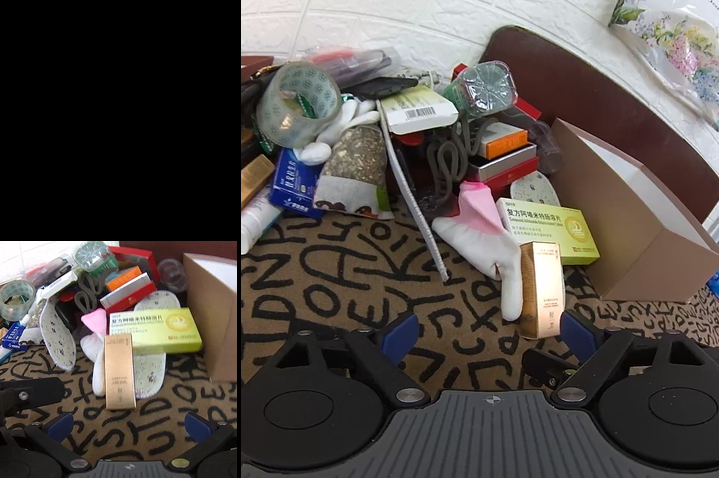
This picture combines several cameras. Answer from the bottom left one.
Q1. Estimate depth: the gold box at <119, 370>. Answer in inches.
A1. That's 7.0 in.

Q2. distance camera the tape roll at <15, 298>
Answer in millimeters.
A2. It's 318 mm away.

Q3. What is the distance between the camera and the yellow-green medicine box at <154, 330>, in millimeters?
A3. 216 mm from the camera.

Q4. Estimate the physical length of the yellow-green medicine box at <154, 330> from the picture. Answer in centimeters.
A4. Best guess, 11.7 cm.

